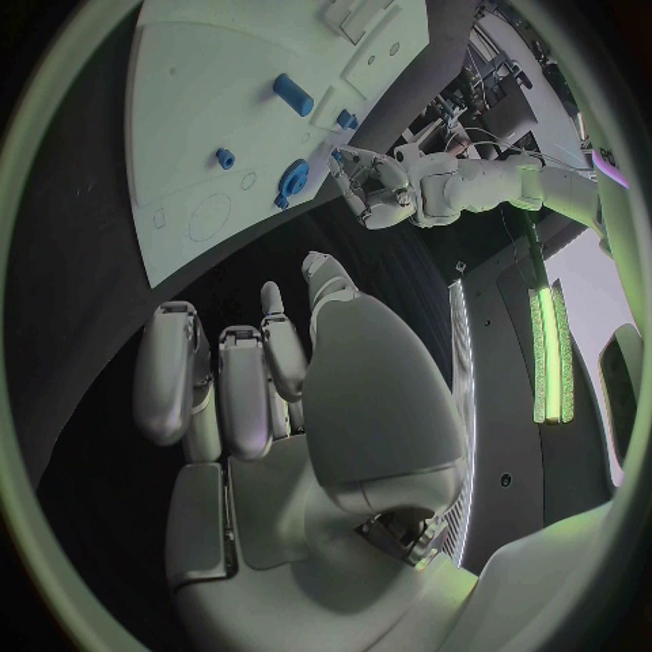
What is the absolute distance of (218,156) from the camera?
0.123 m

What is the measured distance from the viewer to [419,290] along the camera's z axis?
1808mm

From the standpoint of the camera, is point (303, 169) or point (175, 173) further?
point (303, 169)

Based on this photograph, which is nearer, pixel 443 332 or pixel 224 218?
pixel 224 218

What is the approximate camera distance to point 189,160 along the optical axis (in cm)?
11.0

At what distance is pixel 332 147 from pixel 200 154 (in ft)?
0.878

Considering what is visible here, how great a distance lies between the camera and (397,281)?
148.2 cm

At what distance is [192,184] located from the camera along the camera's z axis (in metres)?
0.132

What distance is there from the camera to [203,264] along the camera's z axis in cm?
26.8

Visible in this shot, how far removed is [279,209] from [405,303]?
1419mm

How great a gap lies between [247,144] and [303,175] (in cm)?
13.8

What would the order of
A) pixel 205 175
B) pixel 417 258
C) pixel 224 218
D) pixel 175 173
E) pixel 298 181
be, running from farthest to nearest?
pixel 417 258 → pixel 298 181 → pixel 224 218 → pixel 205 175 → pixel 175 173

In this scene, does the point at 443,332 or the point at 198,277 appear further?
the point at 443,332

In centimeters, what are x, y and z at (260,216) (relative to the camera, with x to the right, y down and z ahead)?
(-10.9, -15.7, 29.8)

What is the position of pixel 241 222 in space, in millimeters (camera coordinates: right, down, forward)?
(-128, -133, 261)

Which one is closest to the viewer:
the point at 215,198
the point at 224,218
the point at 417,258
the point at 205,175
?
the point at 205,175

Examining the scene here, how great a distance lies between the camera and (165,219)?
0.434 feet

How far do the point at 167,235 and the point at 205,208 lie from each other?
0.052 meters

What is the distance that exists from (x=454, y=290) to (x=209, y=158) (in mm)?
3743

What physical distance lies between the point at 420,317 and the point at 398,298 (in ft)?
1.434

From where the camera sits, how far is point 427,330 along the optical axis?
1702mm

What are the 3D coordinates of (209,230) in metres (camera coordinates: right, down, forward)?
(-0.150, -0.103, 0.209)

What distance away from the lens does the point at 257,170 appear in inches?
7.82
